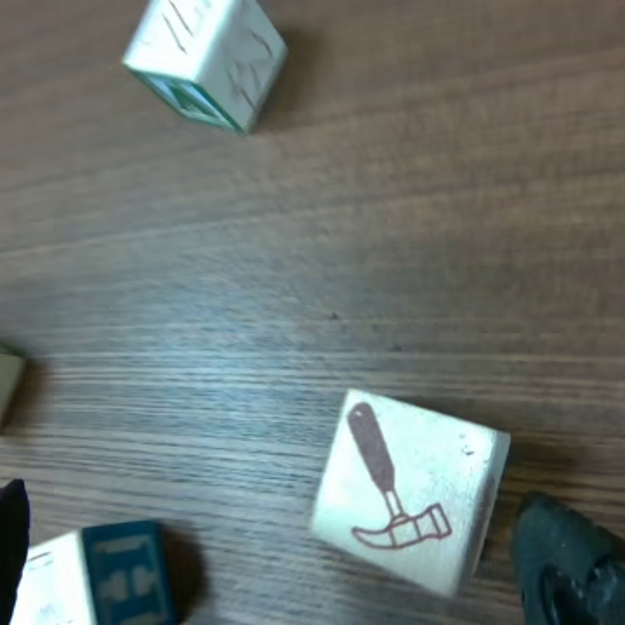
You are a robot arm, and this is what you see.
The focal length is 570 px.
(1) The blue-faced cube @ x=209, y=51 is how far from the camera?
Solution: ~6.0 inches
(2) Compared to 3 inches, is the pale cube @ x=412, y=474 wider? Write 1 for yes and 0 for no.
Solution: 0
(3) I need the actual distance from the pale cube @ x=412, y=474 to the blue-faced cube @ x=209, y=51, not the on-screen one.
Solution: ~4.7 inches
